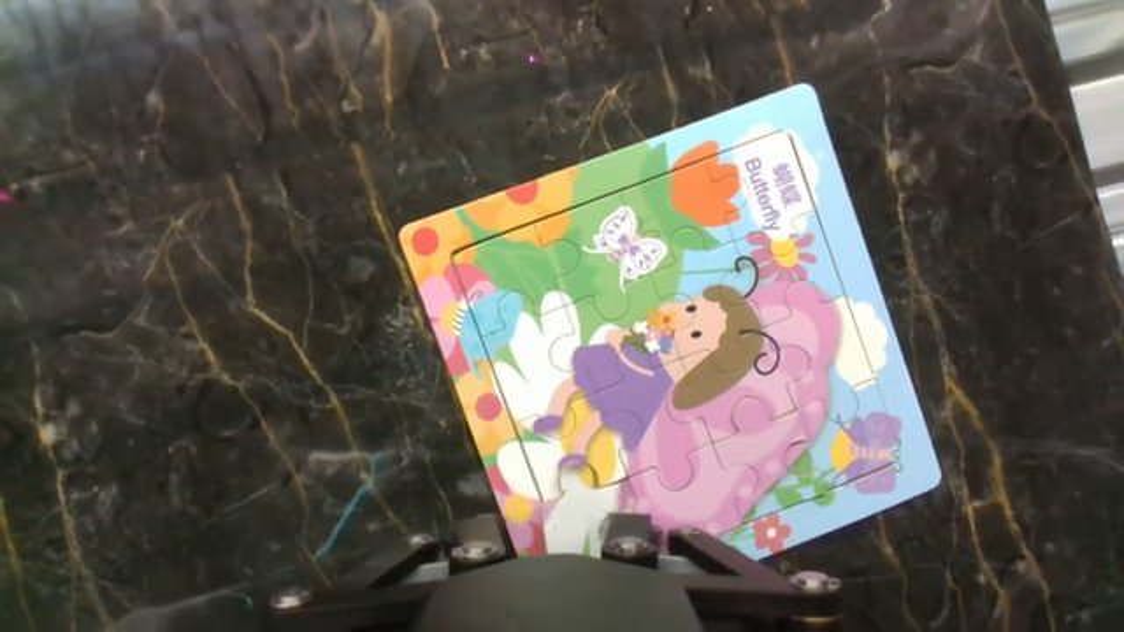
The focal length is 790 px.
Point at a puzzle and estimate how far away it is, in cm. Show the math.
Position in the image: (654, 301)
Opposite edges: (471, 431), (876, 287)
Span in pixels = sqrt((876 - 471)^2 + (431 - 287)^2) = 430 px
Real span ≈ 14.8 cm
Depth = focal length * real span / span in pixels = 790 * 14.8 / 430 = 27.2 cm
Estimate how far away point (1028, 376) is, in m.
0.285
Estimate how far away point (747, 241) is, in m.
0.270
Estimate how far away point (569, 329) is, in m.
0.264
